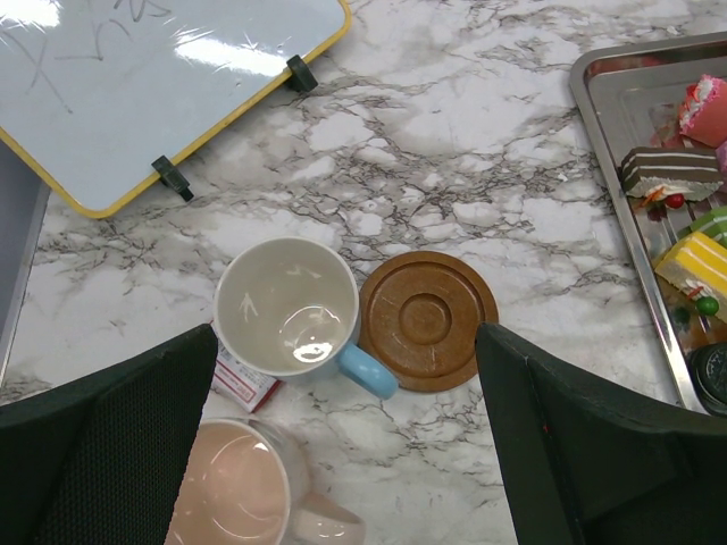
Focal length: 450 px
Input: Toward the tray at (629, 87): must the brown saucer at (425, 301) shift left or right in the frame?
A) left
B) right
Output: B) right
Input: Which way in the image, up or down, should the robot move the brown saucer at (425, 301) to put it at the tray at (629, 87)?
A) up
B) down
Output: A) up
